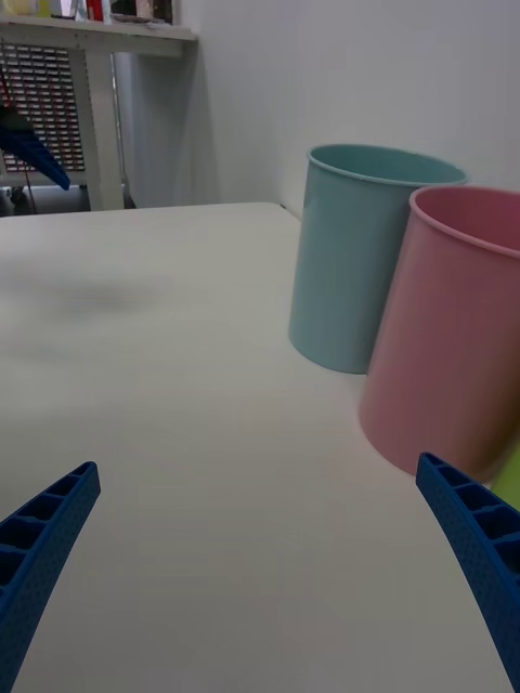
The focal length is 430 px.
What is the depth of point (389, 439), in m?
0.388
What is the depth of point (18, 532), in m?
0.110
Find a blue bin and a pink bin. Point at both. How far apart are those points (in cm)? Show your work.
Blue bin: pixel (363, 255), depth ≈ 41.2 cm
Pink bin: pixel (456, 326), depth ≈ 30.1 cm
Offset across the image ≈ 8.4 cm
Depth offset = 41.2 - 30.1 = 11.1 cm
Straight-line distance = sqrt(offset across the image^2 + depth offset^2) = sqrt(8.4^2 + 11.1^2) = 13.9 cm
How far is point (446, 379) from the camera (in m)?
0.324
